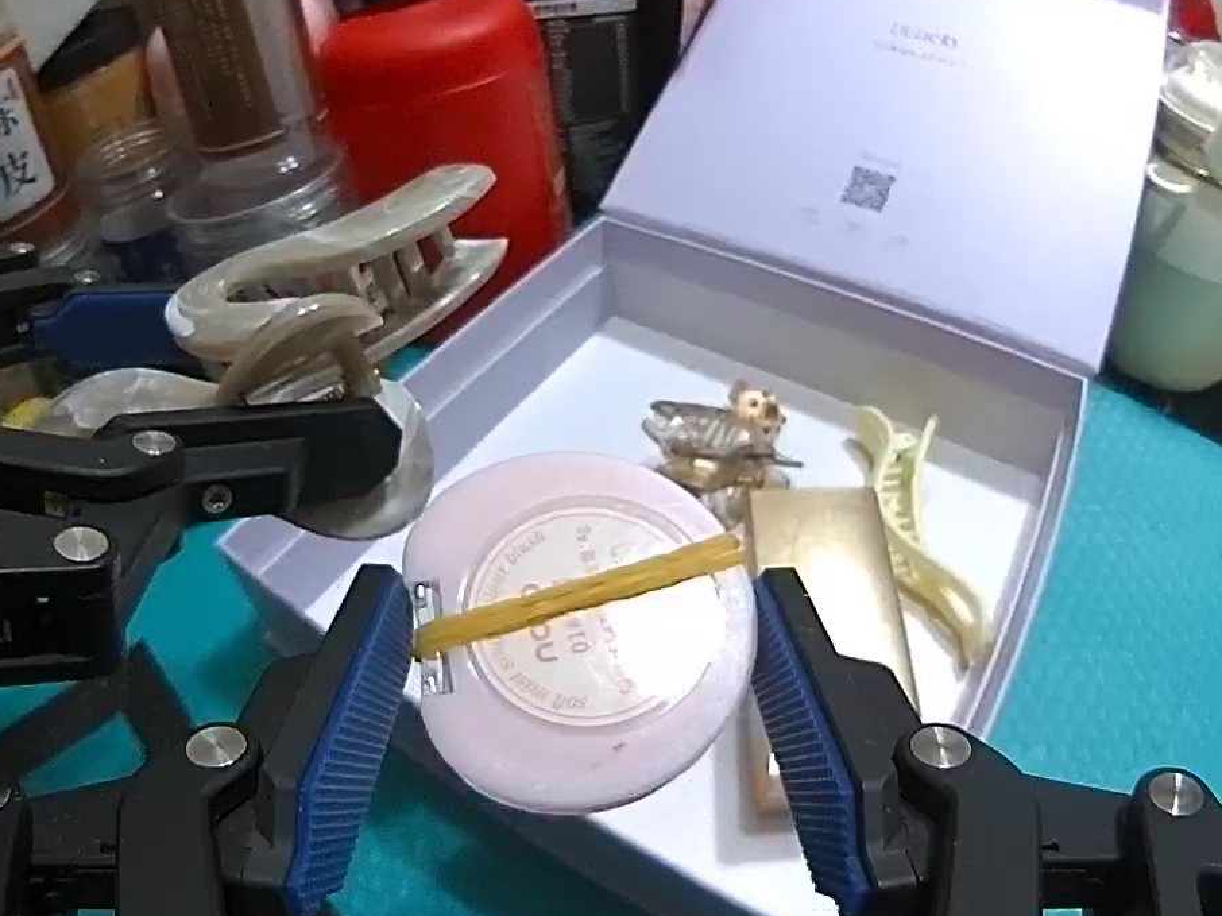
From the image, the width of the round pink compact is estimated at 4.6 cm.
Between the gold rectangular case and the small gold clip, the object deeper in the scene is the small gold clip.
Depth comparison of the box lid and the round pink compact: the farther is the box lid.
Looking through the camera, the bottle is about 28.3 cm away.
